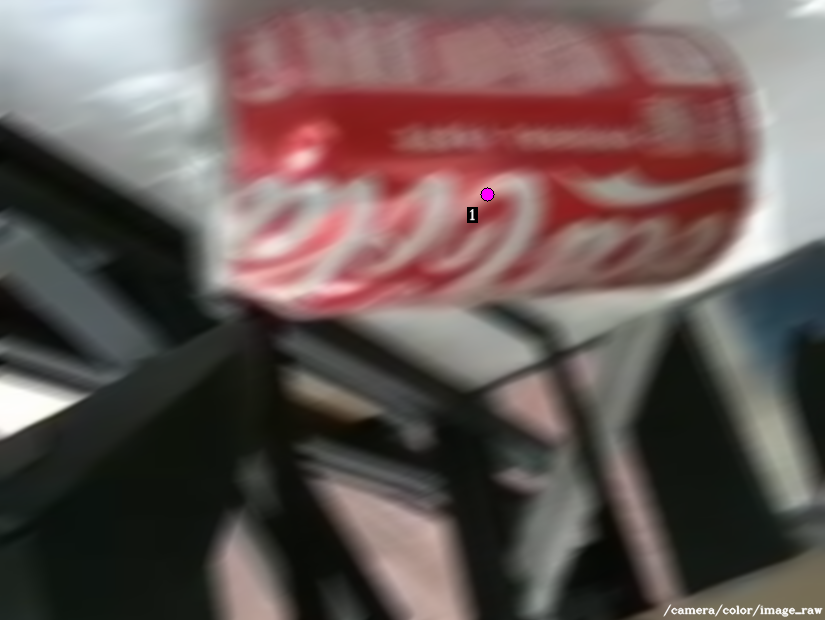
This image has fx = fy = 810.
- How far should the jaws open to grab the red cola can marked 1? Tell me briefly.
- I'd say 61 millimeters.
